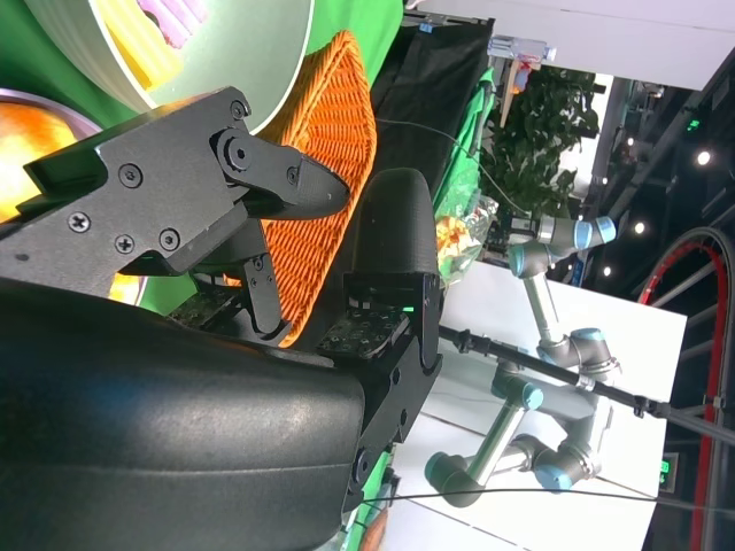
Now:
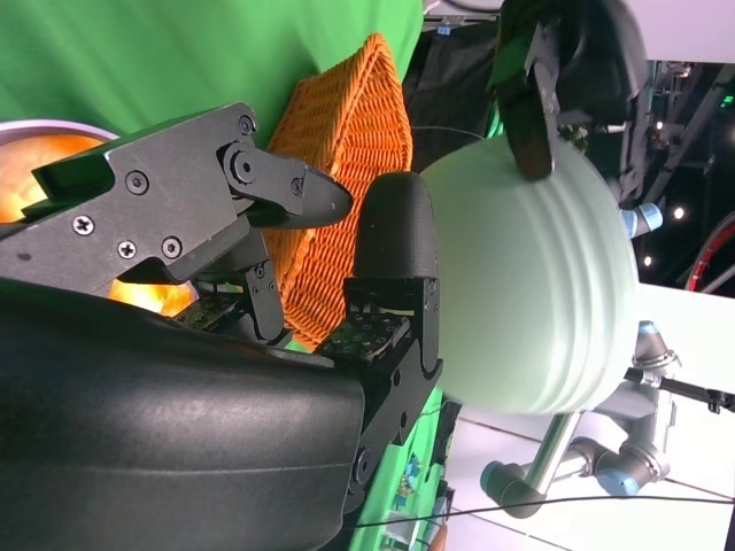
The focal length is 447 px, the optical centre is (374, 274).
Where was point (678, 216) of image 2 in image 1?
[638, 230]
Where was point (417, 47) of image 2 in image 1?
[395, 43]
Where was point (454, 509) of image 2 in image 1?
[396, 495]
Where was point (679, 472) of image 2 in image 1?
[609, 471]
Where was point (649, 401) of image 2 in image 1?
[589, 403]
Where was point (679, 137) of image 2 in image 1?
[647, 154]
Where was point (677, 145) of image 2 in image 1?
[644, 162]
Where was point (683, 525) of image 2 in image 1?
[608, 519]
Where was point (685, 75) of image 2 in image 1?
[658, 95]
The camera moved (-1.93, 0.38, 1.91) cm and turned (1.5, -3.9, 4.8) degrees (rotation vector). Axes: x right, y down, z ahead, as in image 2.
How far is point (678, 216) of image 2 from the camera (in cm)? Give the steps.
In image 1: (638, 230)
Lens distortion: small
Without the rotation = (638, 230) rotated by (-1.5, 3.9, -4.8) degrees = (676, 216)
Disparity in x = 676 - 678 = -2 px, too small to triangulate
Depth ~ 500.0 cm
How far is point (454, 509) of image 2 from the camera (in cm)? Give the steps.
In image 1: (396, 495)
Lens distortion: small
Without the rotation = (396, 495) rotated by (-1.5, 3.9, -4.8) degrees = (446, 507)
Disparity in x = 446 - 454 = -8 px, too small to triangulate
Depth ~ 177.5 cm
